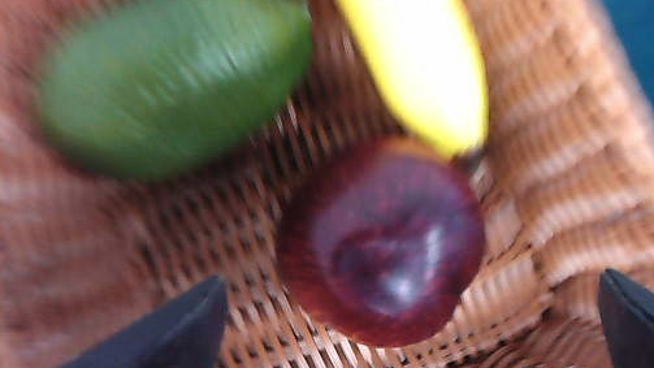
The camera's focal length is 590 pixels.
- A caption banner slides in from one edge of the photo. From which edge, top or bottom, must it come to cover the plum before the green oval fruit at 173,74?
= bottom
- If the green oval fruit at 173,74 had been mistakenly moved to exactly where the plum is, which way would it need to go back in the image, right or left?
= left
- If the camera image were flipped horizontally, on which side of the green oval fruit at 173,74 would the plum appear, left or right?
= left
